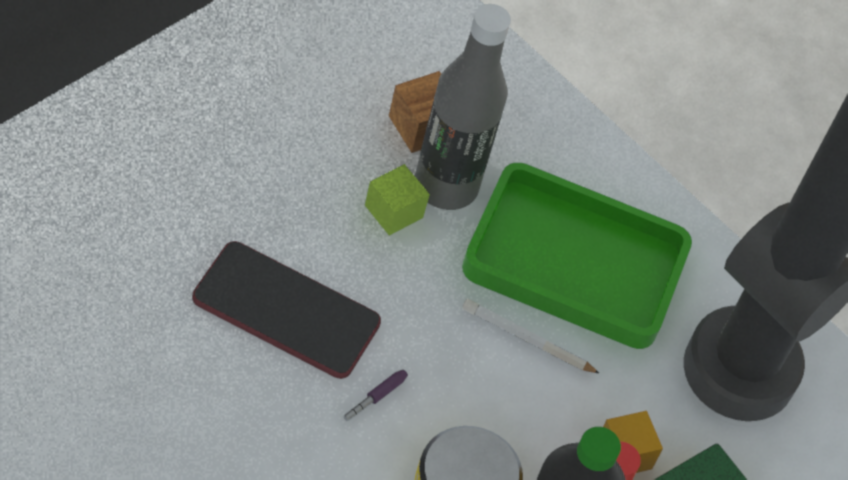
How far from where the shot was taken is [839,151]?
1473 mm

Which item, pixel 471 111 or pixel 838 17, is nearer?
pixel 471 111

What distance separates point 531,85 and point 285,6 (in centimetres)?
24.4

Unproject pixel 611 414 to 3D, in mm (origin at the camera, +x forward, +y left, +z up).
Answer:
(1722, -159, -148)

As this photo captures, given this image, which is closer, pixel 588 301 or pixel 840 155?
pixel 840 155

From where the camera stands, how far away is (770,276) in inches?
63.11

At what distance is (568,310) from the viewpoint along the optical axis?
175.5 cm

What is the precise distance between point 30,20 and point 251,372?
39.2cm

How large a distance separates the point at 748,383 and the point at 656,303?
11.9 centimetres

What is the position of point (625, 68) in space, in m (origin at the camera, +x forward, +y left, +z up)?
(3.110, -0.309, 0.263)

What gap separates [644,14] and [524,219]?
1.423 m

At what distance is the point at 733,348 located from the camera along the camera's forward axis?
170.0 centimetres

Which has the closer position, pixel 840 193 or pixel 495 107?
pixel 840 193

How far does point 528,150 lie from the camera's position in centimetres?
186.6

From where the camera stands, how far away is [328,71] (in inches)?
74.10

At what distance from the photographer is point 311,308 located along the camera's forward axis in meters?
1.726

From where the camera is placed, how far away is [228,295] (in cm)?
172.0

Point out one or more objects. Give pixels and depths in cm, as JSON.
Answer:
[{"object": "tray", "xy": [577, 255], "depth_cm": 180.5}, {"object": "phone", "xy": [287, 309], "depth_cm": 172.2}]
